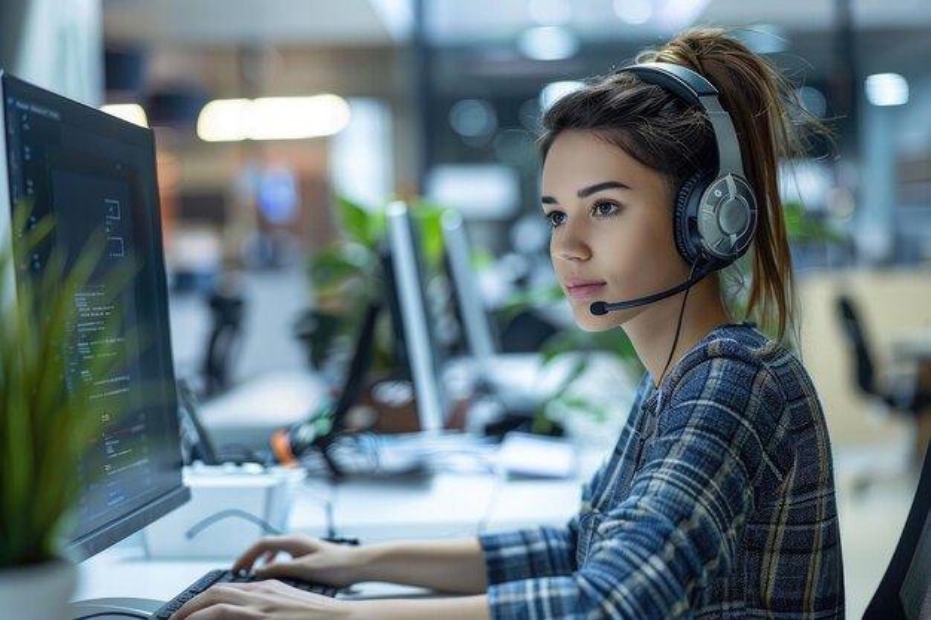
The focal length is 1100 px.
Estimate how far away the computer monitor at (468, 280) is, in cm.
270.1
